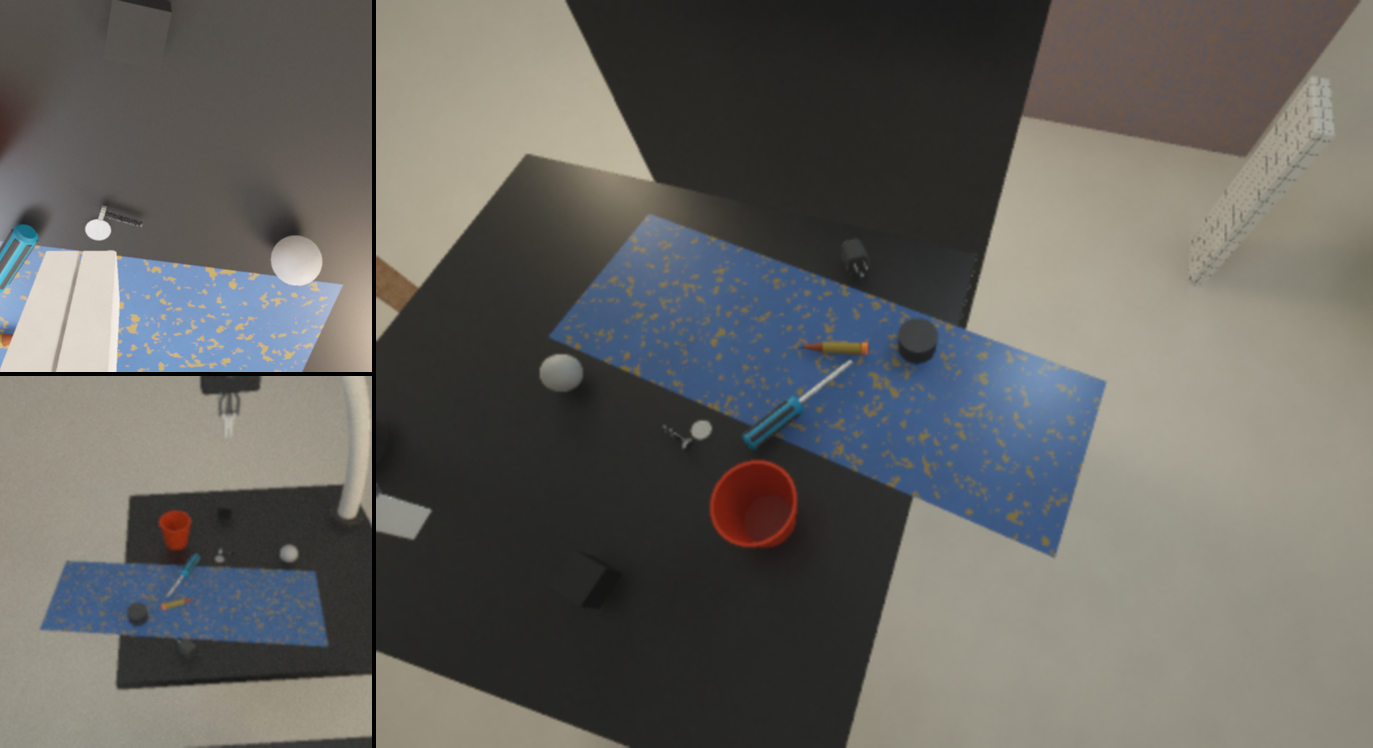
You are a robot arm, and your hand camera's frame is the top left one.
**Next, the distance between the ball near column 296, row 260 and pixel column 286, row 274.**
~16 mm

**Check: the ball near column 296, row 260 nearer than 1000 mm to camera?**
yes

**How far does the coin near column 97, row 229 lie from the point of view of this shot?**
~441 mm

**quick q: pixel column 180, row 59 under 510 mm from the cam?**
yes

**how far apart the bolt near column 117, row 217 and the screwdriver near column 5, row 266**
~112 mm

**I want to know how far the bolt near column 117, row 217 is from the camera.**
~427 mm

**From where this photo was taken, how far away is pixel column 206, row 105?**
~388 mm

